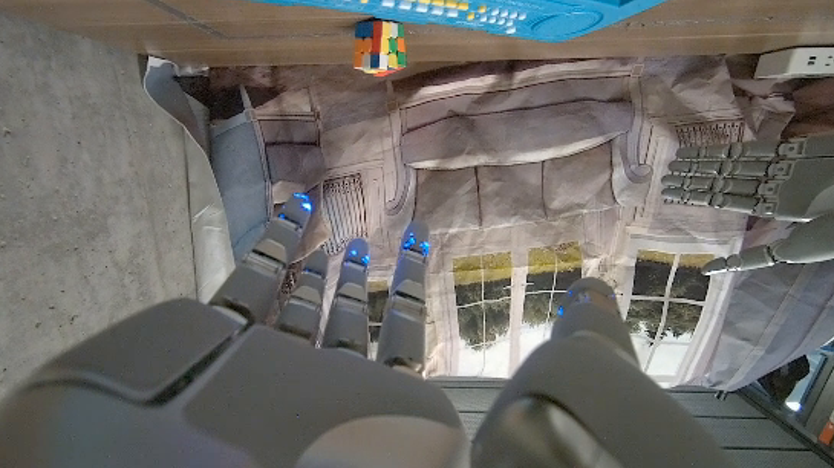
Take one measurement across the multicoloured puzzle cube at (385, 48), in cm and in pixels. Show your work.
Actual size ≈ 7.3 cm
Edge pixels: (355, 48), (404, 48)
Size in pixels = 404 − 355 = 49 px
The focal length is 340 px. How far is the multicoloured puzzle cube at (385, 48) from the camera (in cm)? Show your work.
Depth = focal length × actual size ÷ size in pixels = 340 × 7.3 ÷ 49 = 50.7 cm
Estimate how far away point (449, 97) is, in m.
0.821
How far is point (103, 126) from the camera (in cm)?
61.6
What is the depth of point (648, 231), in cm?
89.9
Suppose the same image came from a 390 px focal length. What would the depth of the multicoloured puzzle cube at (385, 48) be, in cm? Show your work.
Depth = focal length × actual size ÷ size in pixels = 390 × 7.3 ÷ 49 = 58.1 cm
